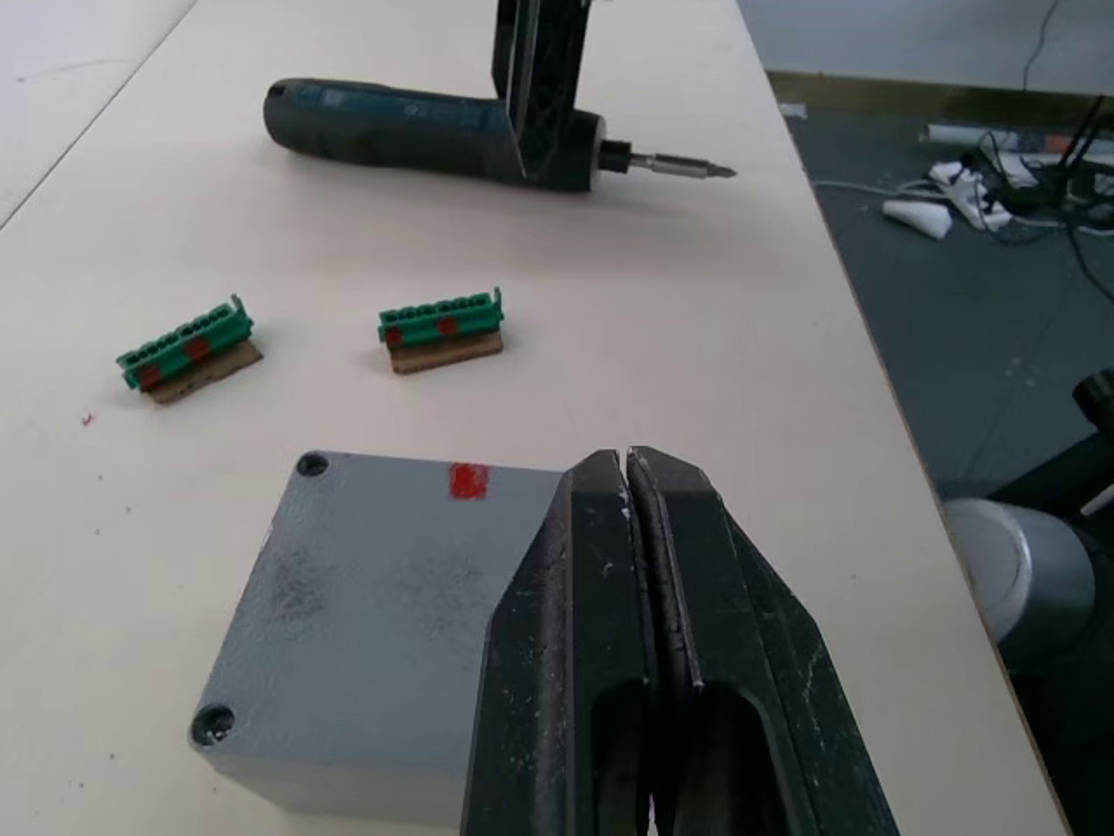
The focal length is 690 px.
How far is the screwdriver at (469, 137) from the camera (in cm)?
31.0
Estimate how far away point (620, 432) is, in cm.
23.0
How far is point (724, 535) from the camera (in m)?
0.07
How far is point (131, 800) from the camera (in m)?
0.15
